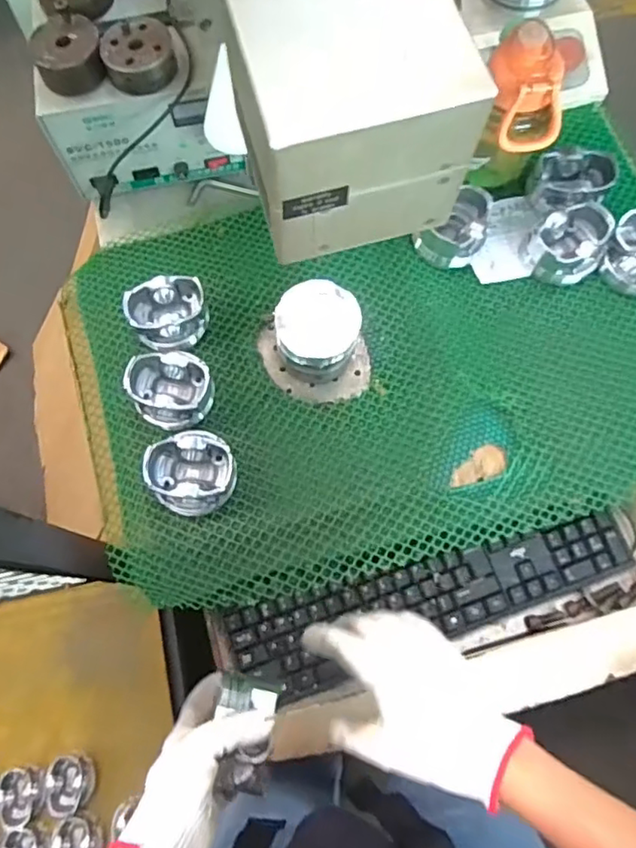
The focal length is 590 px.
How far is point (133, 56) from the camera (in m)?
0.582
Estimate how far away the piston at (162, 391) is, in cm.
60.0
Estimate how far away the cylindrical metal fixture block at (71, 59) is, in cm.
60.3
